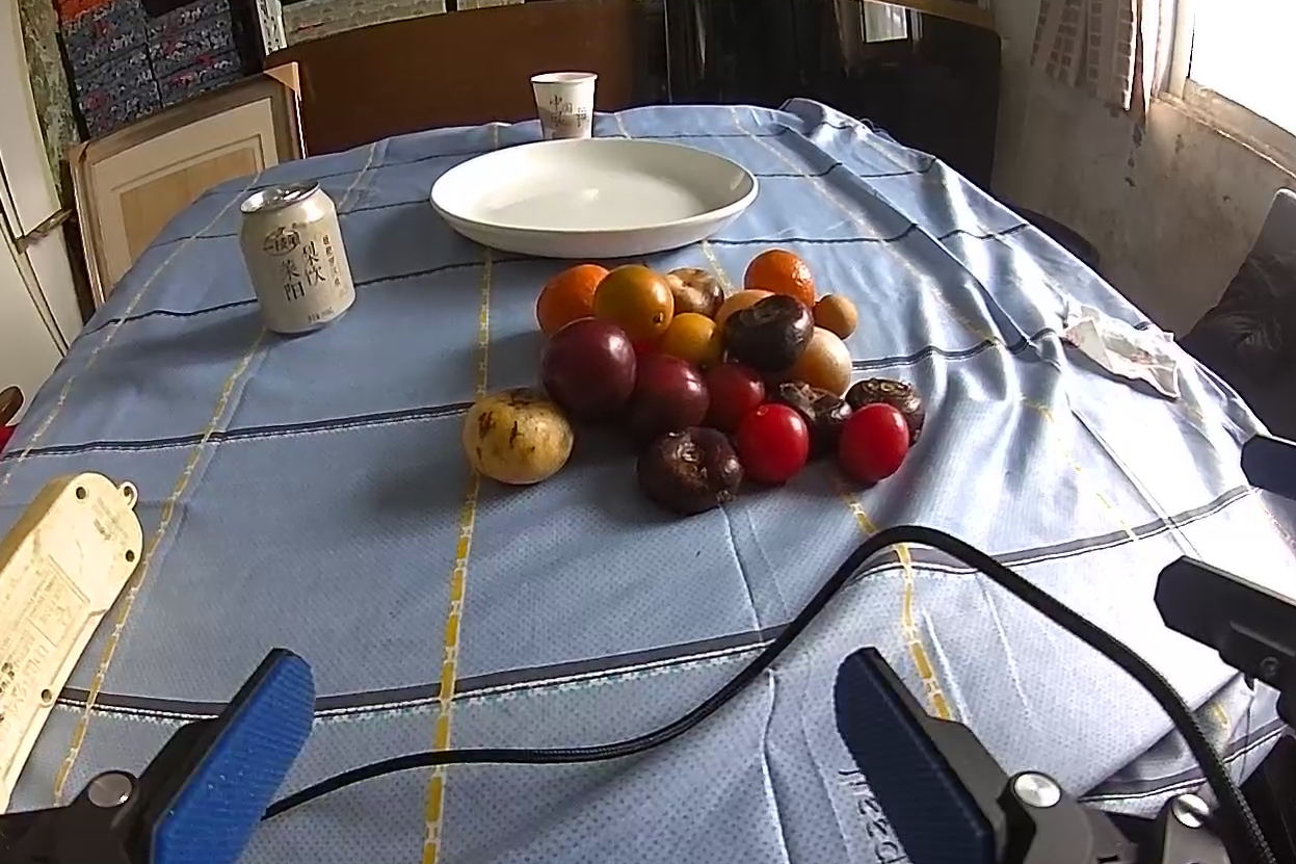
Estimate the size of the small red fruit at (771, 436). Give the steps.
Actual size ≈ 3.2 cm
Edges: (762, 406), (785, 480)
Size in the image = √((785 − 762)² + (480 − 406)²) = 77 px
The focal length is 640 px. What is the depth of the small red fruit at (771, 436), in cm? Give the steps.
Depth = focal length × actual size / size in the image = 640 × 3.2 / 77 = 26.6 cm
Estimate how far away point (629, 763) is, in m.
0.163
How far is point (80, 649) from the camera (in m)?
0.210
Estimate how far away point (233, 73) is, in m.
1.188
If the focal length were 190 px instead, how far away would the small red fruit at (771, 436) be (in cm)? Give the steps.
Depth = focal length × actual size / size in the image = 190 × 3.2 / 77 = 7.9 cm
